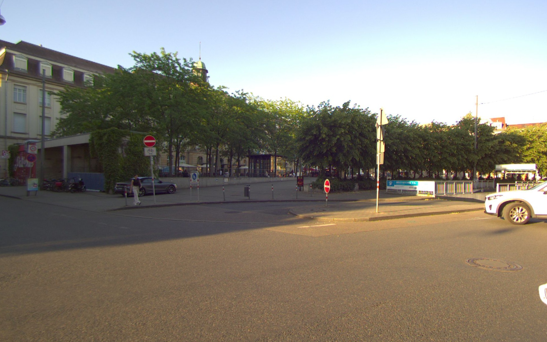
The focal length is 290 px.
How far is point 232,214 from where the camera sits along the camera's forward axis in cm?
1149

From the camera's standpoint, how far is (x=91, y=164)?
3073cm

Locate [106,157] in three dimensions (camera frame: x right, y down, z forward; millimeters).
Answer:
(-13273, -1028, 22868)

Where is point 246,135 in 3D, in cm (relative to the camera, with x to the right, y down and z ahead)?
(-352, -437, 3710)

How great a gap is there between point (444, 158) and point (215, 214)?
31.6 m

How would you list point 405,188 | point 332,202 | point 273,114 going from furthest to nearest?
point 273,114 > point 405,188 > point 332,202

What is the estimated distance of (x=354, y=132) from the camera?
24.0m

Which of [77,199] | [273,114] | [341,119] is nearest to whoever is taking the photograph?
[77,199]

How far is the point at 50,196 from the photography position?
20067 mm

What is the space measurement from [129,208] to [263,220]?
765 cm

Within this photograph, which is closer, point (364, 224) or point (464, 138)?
point (364, 224)

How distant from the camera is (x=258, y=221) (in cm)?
1019

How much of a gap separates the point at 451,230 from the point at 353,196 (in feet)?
36.0

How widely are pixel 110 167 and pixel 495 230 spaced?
24.3 metres

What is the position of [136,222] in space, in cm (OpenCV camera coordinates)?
(-461, 166, 969)

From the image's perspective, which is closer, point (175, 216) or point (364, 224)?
point (364, 224)

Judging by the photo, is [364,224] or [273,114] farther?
[273,114]

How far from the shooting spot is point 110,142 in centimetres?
2283

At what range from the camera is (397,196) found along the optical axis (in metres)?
19.2

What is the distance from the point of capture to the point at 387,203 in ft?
52.4

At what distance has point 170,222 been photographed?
9.88 meters

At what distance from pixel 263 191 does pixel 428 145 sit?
20480 mm

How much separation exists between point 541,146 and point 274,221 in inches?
1666
